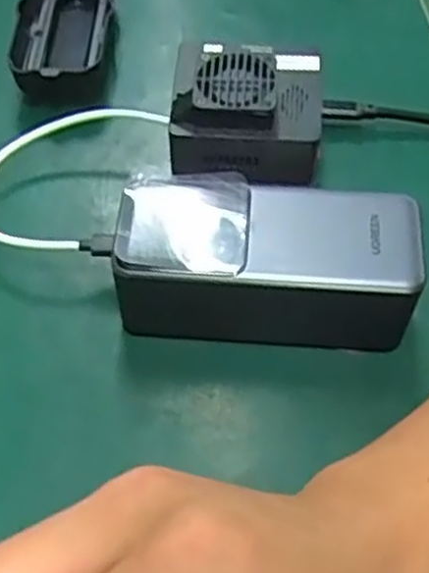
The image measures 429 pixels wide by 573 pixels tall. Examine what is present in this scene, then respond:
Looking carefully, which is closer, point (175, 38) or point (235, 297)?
point (235, 297)

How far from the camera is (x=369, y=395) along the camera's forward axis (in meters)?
0.335

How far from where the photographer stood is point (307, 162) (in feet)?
1.265

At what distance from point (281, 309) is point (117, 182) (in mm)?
131

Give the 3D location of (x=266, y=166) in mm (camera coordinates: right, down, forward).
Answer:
(27, -61, 389)

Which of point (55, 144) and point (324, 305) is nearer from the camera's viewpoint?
point (324, 305)

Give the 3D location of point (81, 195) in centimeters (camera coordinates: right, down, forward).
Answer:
(-7.0, -4.7, 39.5)

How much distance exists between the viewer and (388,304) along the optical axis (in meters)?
0.310

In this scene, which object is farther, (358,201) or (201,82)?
(201,82)

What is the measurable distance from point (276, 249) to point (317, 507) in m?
0.132

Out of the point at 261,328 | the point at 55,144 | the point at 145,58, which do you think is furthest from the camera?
the point at 145,58

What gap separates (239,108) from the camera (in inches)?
14.43

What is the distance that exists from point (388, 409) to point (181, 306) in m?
0.105

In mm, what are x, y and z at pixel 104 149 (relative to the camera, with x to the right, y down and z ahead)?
(-61, -76, 420)

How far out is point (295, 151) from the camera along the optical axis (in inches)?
14.90

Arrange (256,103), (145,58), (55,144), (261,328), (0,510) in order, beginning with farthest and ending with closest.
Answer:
(145,58)
(55,144)
(256,103)
(261,328)
(0,510)

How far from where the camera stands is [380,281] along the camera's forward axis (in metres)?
0.305

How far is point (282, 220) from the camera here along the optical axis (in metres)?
0.318

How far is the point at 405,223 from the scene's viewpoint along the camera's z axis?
31.9 cm

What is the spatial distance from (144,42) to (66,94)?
6.5 centimetres

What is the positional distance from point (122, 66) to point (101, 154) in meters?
0.065

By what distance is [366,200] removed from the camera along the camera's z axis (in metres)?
0.324

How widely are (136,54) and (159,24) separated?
32 mm
